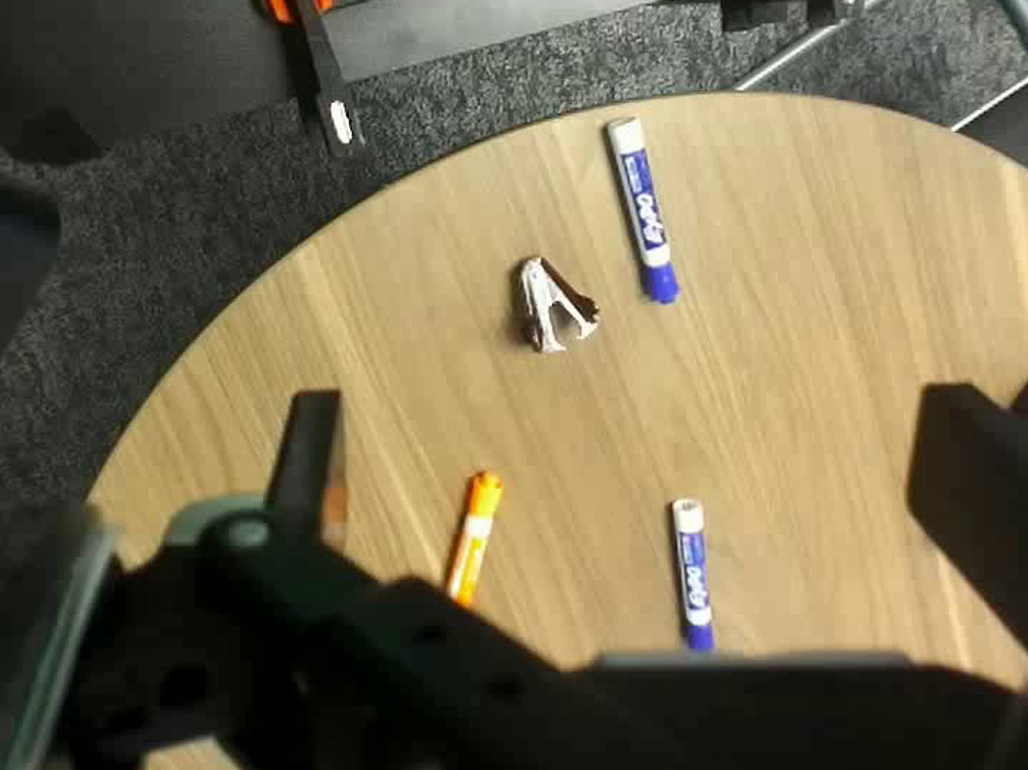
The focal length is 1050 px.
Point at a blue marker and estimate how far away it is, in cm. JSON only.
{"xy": [626, 129], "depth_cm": 64.0}
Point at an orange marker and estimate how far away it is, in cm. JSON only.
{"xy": [486, 486], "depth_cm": 68.2}
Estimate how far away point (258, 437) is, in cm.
64.9
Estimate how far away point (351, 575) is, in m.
0.105
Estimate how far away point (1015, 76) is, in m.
1.559
